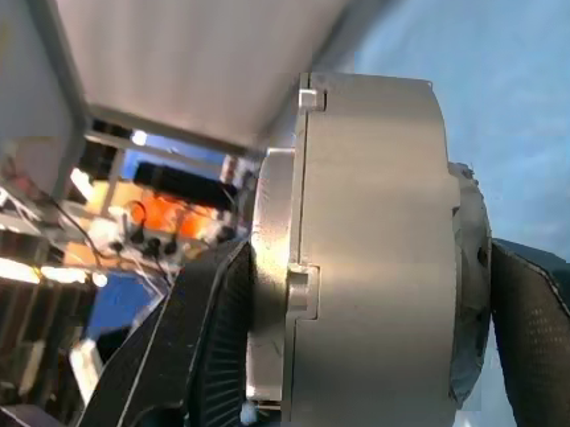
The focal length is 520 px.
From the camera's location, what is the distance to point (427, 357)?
8.0 centimetres

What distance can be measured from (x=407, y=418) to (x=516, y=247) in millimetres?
35

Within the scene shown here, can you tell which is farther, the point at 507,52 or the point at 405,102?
the point at 507,52

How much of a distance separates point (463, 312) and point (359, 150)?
34 millimetres

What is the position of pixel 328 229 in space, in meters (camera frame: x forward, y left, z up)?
(0.085, -0.007, -0.003)

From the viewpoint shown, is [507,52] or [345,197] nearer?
[345,197]

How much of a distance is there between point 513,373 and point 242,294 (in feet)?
0.153

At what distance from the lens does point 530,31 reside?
0.870 feet

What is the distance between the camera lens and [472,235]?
0.308 feet

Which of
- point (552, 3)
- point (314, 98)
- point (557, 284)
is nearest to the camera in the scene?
point (557, 284)

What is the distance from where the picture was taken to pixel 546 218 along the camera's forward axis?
0.708 ft

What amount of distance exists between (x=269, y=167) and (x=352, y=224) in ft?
0.088

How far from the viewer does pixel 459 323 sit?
88 mm

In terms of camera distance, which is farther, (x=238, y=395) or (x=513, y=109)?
(x=513, y=109)

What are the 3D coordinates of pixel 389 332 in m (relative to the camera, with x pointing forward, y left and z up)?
(0.080, -0.016, -0.018)

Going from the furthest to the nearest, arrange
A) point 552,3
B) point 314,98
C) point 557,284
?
point 552,3 > point 314,98 > point 557,284

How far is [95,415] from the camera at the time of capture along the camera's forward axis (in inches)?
2.52

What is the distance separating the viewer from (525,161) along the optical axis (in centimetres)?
24.0

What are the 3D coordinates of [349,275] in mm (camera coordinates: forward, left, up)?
(82, -10, -10)

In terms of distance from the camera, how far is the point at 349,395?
84 mm

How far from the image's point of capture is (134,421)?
0.062 metres

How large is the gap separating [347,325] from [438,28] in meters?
0.371
